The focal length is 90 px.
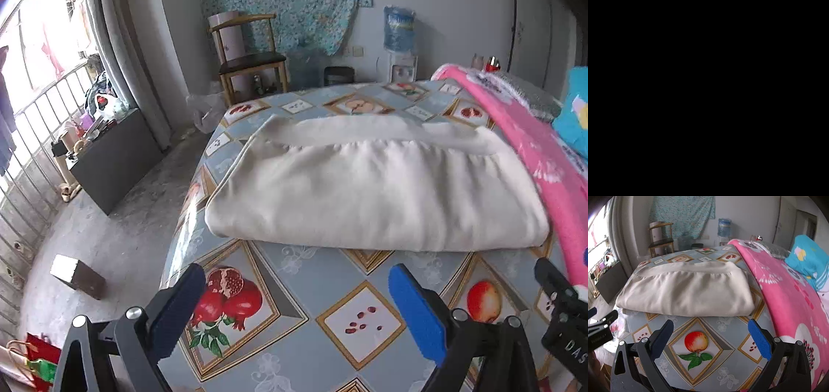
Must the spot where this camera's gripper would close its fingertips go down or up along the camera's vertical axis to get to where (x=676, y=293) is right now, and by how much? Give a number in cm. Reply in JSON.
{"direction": "up", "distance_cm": 4.0}

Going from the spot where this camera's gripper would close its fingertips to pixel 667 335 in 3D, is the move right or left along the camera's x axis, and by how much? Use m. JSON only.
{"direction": "left", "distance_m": 0.049}

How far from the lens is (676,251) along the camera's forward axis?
5.432ft

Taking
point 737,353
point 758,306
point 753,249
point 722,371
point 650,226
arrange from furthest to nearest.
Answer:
point 650,226
point 753,249
point 758,306
point 737,353
point 722,371

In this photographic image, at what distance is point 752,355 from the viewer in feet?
0.545

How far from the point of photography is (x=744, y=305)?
0.231 m

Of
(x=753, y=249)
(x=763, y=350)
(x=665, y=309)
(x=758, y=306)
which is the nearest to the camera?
(x=763, y=350)

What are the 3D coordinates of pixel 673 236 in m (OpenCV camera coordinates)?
(-0.752, -1.190, 1.490)

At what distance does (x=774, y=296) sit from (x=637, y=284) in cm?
53.0

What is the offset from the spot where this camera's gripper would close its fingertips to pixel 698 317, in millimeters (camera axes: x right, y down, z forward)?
(-34, 22, 112)

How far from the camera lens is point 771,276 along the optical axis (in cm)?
34.6

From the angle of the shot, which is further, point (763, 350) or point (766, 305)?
point (766, 305)

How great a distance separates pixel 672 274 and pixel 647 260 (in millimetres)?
417

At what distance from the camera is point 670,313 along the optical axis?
0.215 metres

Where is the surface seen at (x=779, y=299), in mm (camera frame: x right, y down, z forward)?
(240, 17, 259)

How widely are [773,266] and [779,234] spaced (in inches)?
83.96

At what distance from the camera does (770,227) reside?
1.379 metres

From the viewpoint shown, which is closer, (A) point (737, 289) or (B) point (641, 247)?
(A) point (737, 289)

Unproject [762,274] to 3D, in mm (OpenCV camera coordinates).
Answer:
(230, -94, 364)

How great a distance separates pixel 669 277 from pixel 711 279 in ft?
0.456

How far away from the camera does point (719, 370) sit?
0.481ft

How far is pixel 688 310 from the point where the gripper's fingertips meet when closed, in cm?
10.3

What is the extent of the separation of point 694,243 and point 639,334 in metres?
1.782

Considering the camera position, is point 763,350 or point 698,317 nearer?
point 763,350

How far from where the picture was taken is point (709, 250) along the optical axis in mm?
590

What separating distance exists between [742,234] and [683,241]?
4.061 feet

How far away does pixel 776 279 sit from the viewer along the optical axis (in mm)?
331
